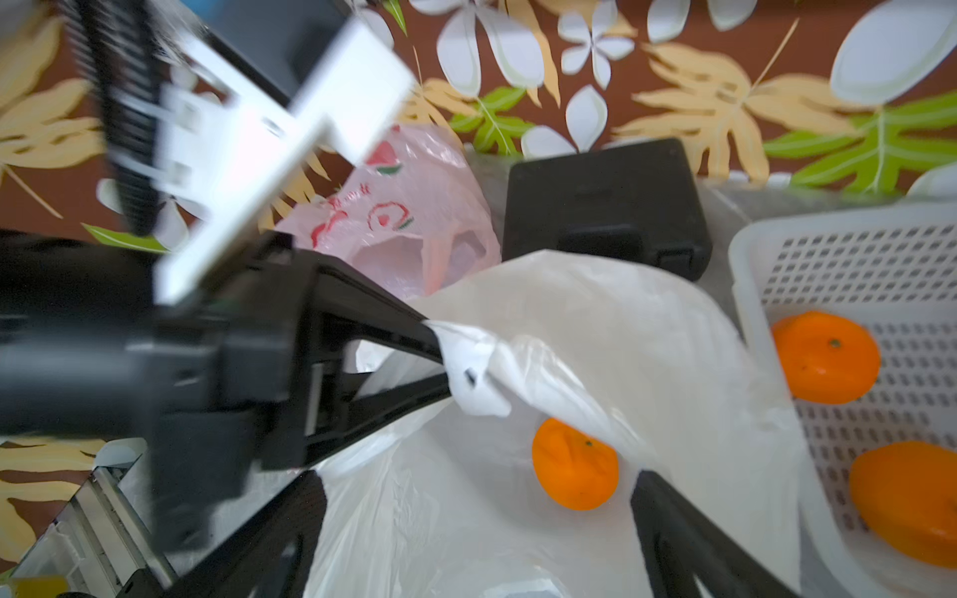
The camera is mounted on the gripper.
- if the hand moves 30 inches straight ahead, does it still fall short of the pink plastic bag at column 406, row 221
Return a boolean.
- False
- What about the basket at column 862, row 264, within 7.6 inches of the jaw tips? Return a boolean.
- False
- Does the extended centerline of the gripper come within 2 inches of the pink plastic bag at column 406, row 221? Return a boolean.
- False
